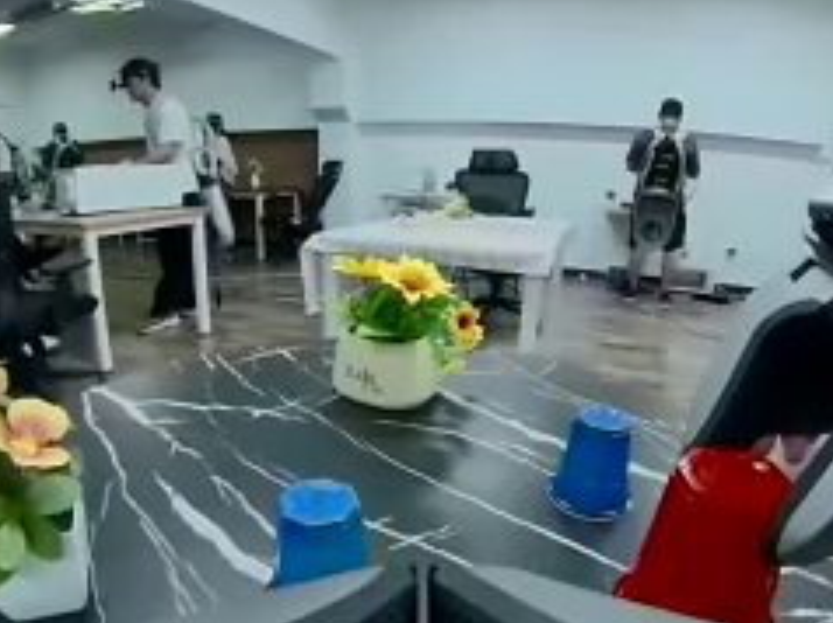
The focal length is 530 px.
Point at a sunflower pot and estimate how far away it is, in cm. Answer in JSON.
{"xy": [372, 372], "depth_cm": 59.9}
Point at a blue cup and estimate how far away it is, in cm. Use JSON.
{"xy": [320, 516], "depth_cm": 29.0}
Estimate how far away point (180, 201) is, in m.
2.999
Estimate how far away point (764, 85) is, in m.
4.071
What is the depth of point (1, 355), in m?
1.829
